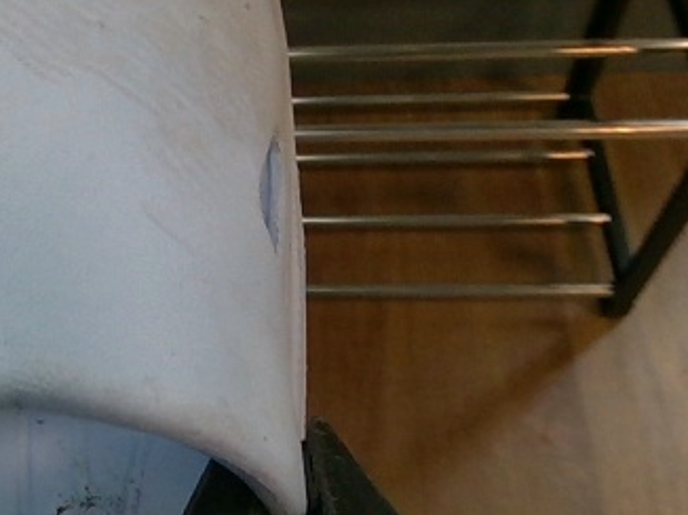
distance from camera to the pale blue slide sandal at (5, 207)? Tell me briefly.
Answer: About 78 mm from the camera.
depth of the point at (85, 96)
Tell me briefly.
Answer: 90 mm, roughly.
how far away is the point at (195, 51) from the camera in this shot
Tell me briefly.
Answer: Somewhere near 103 mm.
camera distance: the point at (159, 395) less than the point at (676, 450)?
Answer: Yes.
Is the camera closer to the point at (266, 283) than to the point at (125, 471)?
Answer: Yes.
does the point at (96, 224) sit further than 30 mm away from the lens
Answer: Yes.
